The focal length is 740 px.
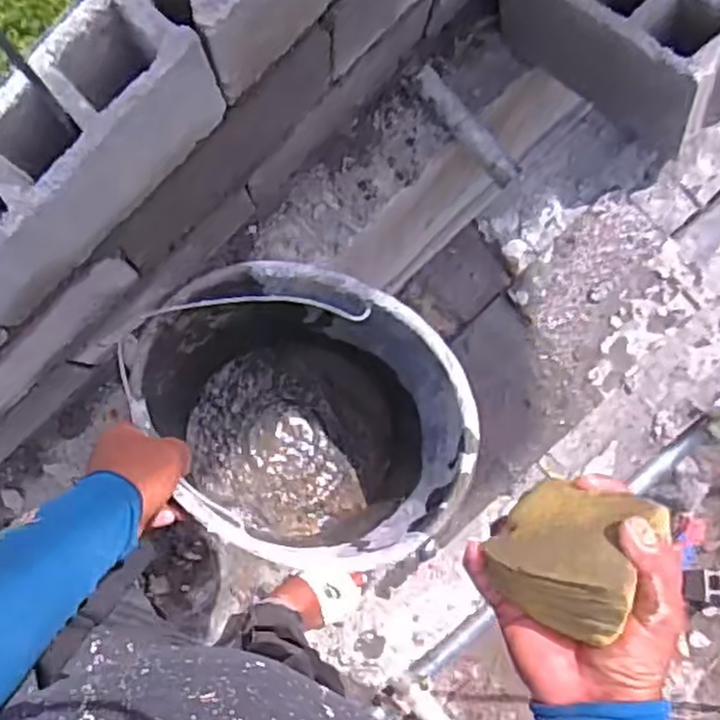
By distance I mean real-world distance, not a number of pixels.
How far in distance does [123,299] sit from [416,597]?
72.0 cm

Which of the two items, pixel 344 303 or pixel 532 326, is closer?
pixel 344 303

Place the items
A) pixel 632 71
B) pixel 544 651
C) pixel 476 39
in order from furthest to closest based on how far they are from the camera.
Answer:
pixel 476 39
pixel 632 71
pixel 544 651

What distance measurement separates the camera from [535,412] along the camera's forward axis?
1.319m

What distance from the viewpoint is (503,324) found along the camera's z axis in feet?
4.337

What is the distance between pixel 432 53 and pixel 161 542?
997mm

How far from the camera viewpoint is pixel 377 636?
129.8 centimetres

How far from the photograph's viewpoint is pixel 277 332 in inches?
32.08

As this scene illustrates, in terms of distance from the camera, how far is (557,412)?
1.329m

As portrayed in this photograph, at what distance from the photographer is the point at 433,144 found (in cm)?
147.0

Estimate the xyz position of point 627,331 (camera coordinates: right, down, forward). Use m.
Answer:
(0.434, -0.033, 1.335)

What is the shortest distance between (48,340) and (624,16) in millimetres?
964

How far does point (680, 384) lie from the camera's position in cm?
135.1

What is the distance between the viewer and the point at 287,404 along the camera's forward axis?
0.799m

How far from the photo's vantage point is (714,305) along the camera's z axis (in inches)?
53.29

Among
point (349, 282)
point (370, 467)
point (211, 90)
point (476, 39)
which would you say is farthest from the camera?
point (476, 39)

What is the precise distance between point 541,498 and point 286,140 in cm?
88.7

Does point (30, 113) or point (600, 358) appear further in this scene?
point (600, 358)

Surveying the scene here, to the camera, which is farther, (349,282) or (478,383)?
(478,383)

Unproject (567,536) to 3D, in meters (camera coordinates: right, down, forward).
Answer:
(0.121, 0.108, 0.452)

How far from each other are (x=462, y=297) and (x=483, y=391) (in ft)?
0.562

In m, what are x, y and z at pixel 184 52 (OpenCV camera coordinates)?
(-0.190, -0.315, 0.828)

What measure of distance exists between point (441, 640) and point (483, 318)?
57.1 cm
